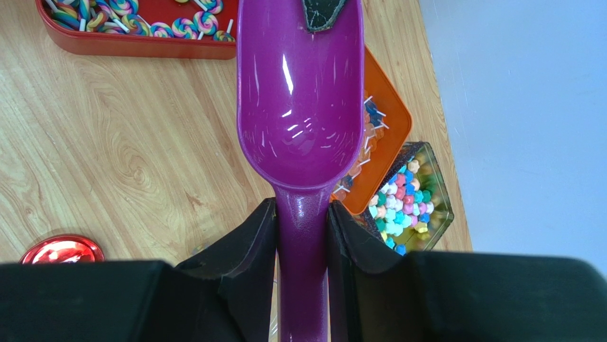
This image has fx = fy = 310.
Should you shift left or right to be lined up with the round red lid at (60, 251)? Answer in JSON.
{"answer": "left"}

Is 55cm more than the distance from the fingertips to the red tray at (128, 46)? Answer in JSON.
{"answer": true}

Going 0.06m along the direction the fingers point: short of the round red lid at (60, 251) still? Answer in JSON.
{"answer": false}

